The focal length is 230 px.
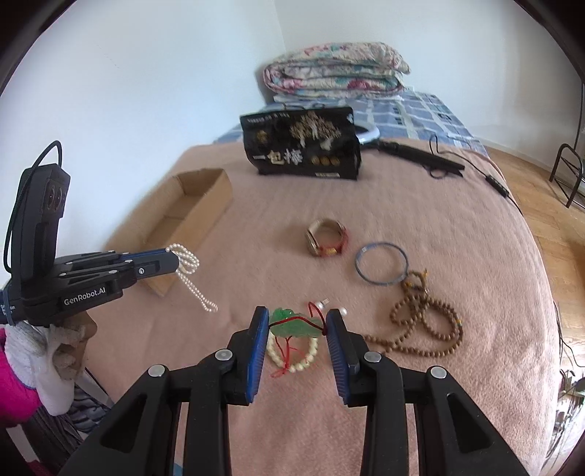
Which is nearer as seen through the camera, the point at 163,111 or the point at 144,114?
the point at 144,114

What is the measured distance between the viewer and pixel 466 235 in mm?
276

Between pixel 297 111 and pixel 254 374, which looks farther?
pixel 297 111

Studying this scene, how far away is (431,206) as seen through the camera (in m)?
0.330

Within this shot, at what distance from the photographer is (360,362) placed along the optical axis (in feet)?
0.243

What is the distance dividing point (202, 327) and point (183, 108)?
0.764m

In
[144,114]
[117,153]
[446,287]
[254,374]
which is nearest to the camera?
[254,374]

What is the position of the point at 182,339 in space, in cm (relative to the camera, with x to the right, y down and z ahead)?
(-15.0, 11.5, 26.1)

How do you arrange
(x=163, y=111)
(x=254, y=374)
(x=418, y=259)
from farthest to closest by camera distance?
(x=163, y=111)
(x=418, y=259)
(x=254, y=374)

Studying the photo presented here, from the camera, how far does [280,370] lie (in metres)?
0.219

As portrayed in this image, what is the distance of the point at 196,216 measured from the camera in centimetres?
33.9

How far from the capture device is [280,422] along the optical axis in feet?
0.597

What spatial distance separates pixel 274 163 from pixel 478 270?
0.424 meters

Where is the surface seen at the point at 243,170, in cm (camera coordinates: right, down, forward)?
(-12.3, -20.7, 51.9)

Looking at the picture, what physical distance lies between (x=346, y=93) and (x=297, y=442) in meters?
1.283

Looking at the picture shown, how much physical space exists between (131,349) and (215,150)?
621 mm

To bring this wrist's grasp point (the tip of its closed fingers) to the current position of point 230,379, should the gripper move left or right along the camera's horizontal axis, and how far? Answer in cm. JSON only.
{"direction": "left", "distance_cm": 2.3}

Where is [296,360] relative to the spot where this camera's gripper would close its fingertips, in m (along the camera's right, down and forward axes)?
(0.002, 0.078, 0.094)

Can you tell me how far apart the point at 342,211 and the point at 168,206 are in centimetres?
38.4

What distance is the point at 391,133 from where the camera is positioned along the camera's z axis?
0.563 metres

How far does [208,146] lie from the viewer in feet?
2.242

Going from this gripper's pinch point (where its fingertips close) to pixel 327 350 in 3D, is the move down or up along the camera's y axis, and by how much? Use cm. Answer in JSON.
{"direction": "down", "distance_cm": 6.6}

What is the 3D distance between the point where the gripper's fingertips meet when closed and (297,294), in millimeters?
148

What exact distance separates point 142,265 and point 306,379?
0.190 metres

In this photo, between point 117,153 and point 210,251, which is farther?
point 117,153

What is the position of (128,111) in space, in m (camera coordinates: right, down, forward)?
(-0.486, -0.420, 0.426)

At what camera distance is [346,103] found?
2.799ft
